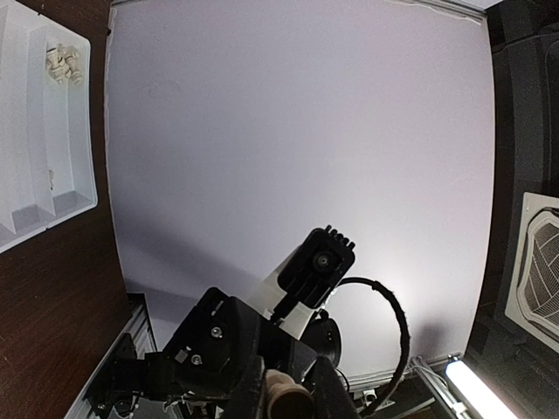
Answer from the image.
[request] From the viewpoint of this shot, is the spot at pixel (124, 278) under 35 inches away? Yes or no?
[reply] Yes
[request] From the viewpoint of this shot, is the spot at pixel (193, 250) under 10 inches away? Yes or no?
[reply] No
[request] From the viewpoint of this shot, is the spot at pixel (419, 99) under 40 inches away? Yes or no?
[reply] Yes
[request] From the viewpoint of this shot, is the spot at pixel (435, 78) under 50 inches away? Yes or no?
[reply] Yes
